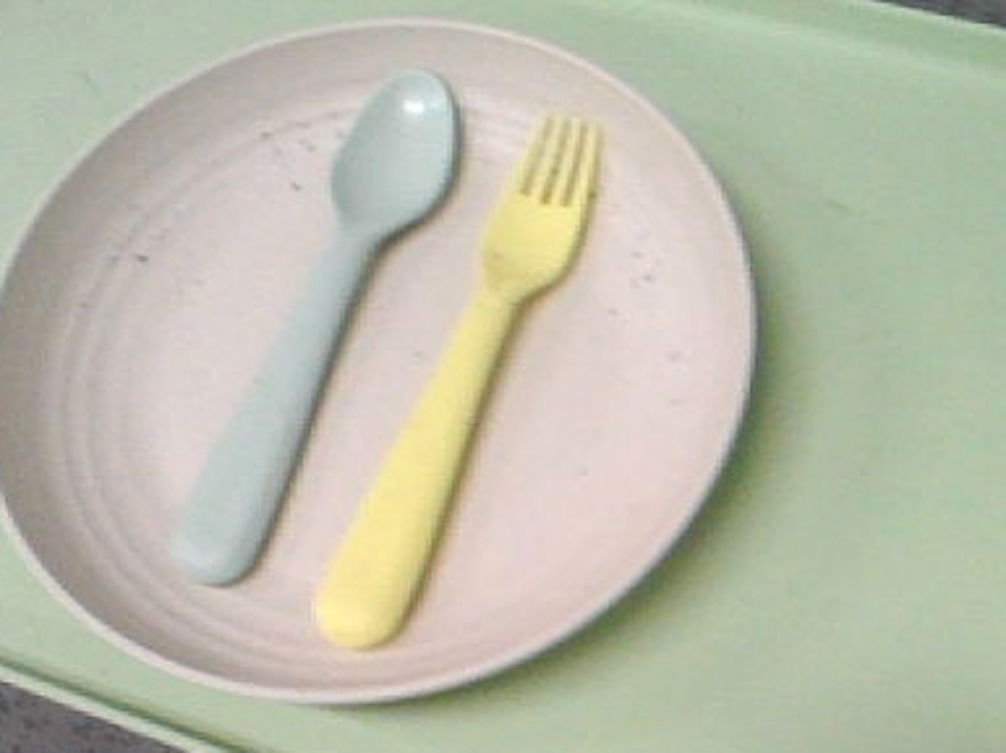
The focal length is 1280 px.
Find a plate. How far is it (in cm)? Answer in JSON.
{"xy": [150, 281], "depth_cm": 36.3}
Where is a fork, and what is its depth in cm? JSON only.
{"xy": [382, 560], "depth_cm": 31.6}
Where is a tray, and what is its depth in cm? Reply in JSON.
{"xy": [834, 665], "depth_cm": 30.6}
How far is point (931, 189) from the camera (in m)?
0.357
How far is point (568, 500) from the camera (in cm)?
32.7
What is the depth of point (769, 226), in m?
0.357
